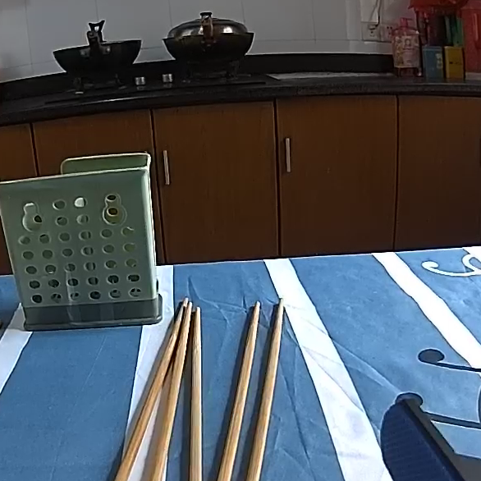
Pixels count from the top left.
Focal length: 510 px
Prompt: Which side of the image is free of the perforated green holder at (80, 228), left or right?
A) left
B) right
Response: B)

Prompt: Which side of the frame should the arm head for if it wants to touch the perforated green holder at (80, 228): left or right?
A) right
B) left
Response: B)

